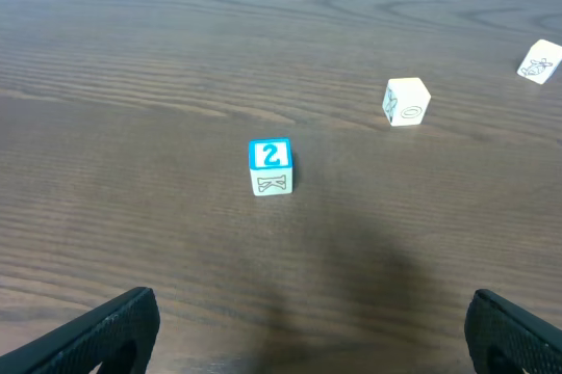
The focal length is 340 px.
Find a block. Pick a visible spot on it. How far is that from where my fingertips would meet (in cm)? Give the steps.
Where the fingertips would meet: at (306, 307), depth: about 9.5 cm
Block: at (407, 98), depth: about 29.0 cm
Forward = object depth - fingertip depth = 29.0 - 9.5 = 19.5 cm
Right of the fingertips: about 8.5 cm
Down from the fingertips: about -11.1 cm
Distance = sqrt(forward^2 + right^2 + down^2) = sqrt(19.5^2 + 8.5^2 + (-11.1)^2) = 24.0 cm
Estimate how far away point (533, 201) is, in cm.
26.3
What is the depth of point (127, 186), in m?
0.258
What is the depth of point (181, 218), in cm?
24.2
